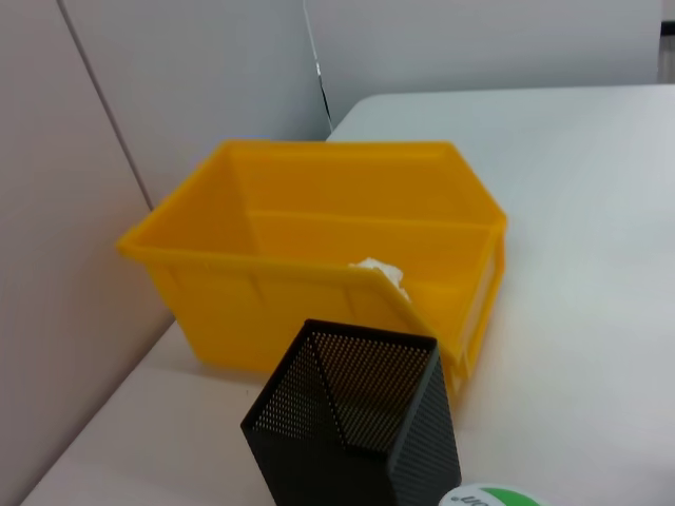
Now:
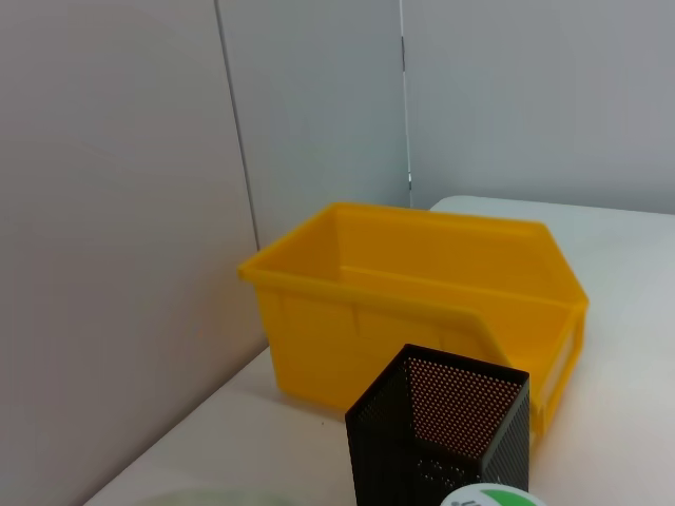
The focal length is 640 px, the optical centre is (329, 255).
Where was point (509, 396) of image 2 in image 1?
[421, 363]
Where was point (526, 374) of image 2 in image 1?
[434, 340]
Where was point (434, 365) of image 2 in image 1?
[339, 337]
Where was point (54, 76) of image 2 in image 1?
out of view
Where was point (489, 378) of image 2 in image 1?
[398, 347]
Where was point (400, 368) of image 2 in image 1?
[303, 346]
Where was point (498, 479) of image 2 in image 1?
[414, 464]
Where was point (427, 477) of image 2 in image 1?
[337, 479]
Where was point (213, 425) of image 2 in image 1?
[131, 411]
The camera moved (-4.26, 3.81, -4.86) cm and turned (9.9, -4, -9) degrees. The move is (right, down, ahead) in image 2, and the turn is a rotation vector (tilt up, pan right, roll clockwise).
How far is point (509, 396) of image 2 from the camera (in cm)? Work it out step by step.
Match in image 1: (421, 363)
Lens distortion: small
With the camera's turn undone = (421, 363) rotated by (-9.9, 4, 9) degrees = (444, 501)
Parallax in y = 501 - 396 = 105 px
Pixels from centre = 501 - 255 = 246 px
Depth = (focal length * move down - pixels from centre * move ahead) / parallax = (640 * 3.81 - 246 * (-4.86)) / 105 = (2438.4 - (-1195.56)) / 105 = 3633.96 / 105 = 34.6 cm
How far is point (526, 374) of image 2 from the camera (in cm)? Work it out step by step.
Match in image 1: (434, 340)
Lens distortion: small
With the camera's turn undone = (434, 340) rotated by (-9.9, 4, 9) degrees = (461, 478)
Parallax in y = 478 - 374 = 104 px
Pixels from centre = 478 - 255 = 223 px
Depth = (focal length * move down - pixels from centre * move ahead) / parallax = (640 * 3.81 - 223 * (-4.86)) / 104 = (2438.4 - (-1083.78)) / 104 = 3522.18 / 104 = 33.9 cm
